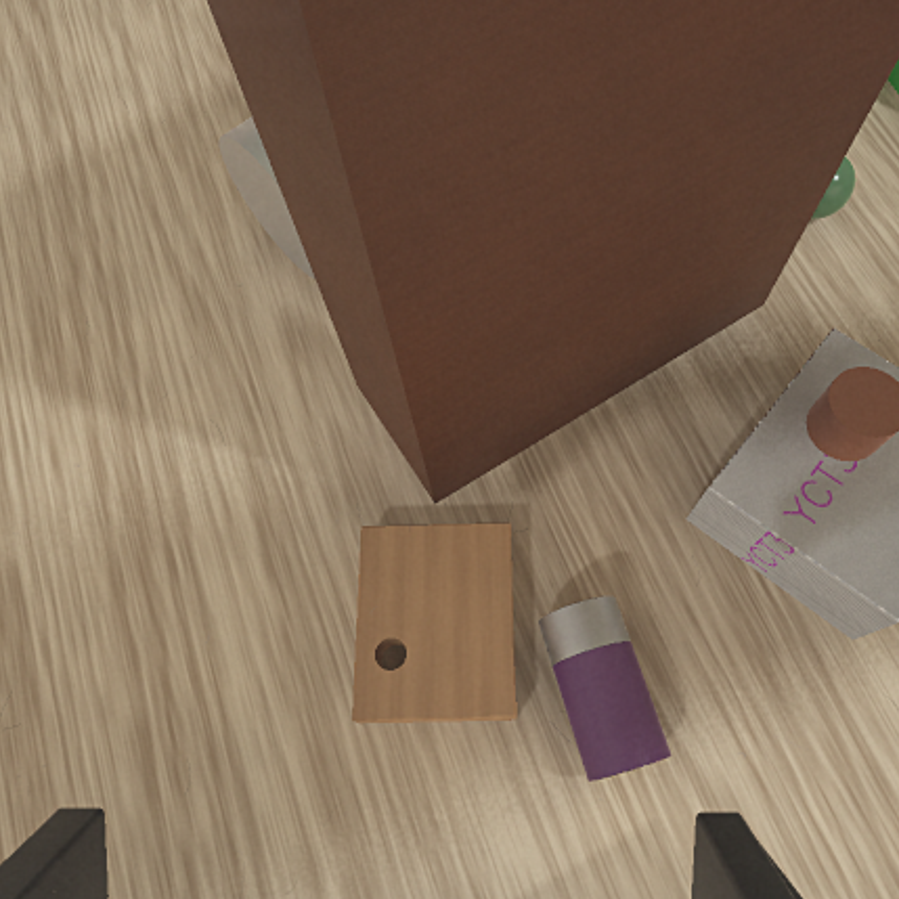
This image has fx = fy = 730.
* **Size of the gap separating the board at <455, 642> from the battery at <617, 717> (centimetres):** 0.8
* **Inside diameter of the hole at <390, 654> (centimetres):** 1.0
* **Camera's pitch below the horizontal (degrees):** 65
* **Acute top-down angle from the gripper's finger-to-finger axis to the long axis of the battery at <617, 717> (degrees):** 73
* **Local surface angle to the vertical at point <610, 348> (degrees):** 0
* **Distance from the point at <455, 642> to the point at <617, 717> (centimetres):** 5.5
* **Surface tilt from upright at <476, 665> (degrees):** 90
